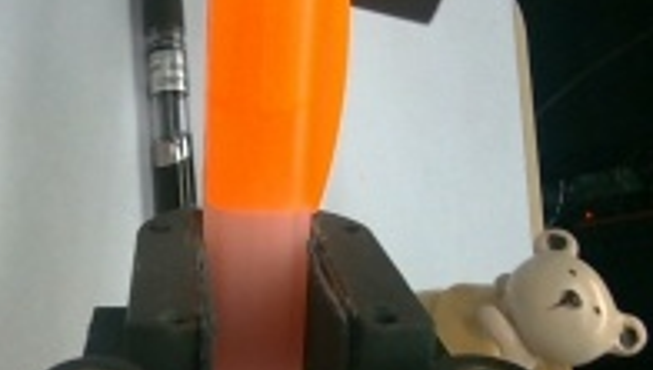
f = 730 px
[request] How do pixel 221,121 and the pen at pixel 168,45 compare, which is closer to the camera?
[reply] Pixel 221,121.
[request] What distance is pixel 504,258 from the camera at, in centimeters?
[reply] Approx. 44.8 centimeters.
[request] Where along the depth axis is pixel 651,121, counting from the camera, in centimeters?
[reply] Approx. 154.7 centimeters.
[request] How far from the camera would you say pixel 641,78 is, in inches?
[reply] Approx. 58.8 inches.
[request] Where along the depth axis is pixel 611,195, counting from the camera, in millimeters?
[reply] Approx. 2005 millimeters.
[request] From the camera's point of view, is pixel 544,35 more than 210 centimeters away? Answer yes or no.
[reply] No.
